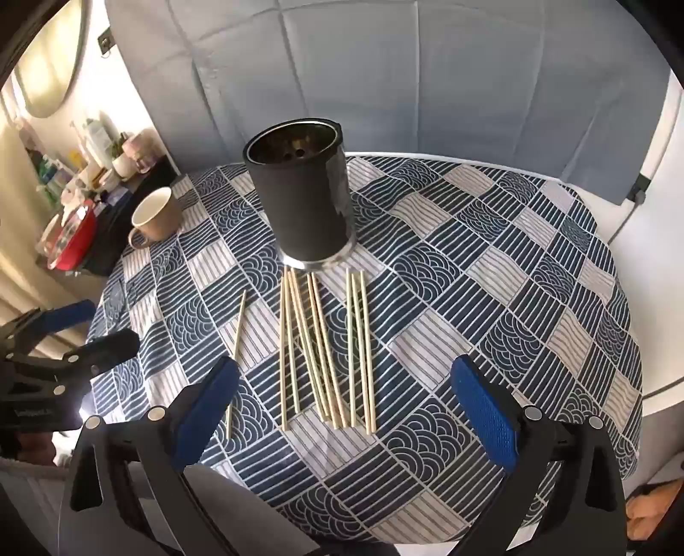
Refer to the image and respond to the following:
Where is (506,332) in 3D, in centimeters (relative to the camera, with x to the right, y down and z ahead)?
(19.9, 5.8, 26.9)

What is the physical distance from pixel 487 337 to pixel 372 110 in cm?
39.8

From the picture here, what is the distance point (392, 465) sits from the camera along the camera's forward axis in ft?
0.70

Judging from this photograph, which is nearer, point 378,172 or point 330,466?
point 330,466

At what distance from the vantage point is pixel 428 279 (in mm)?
319

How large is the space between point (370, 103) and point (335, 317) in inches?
14.04

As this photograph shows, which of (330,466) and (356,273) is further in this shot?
(356,273)

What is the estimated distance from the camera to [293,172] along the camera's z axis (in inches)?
8.73

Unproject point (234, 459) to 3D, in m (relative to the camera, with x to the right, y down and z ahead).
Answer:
(-0.117, 0.192, 0.225)

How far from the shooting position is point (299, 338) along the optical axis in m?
0.30

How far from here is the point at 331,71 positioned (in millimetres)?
324

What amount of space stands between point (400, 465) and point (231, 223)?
0.42 m

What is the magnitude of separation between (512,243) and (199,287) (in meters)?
0.47

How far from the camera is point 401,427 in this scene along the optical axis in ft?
0.76

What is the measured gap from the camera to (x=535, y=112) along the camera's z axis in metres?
0.29

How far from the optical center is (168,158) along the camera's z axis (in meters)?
0.51

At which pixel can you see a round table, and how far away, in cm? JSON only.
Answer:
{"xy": [535, 274], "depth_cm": 30.4}

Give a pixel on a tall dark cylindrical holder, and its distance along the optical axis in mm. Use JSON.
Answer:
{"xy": [304, 197], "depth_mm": 249}

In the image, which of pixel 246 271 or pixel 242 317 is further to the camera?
pixel 246 271
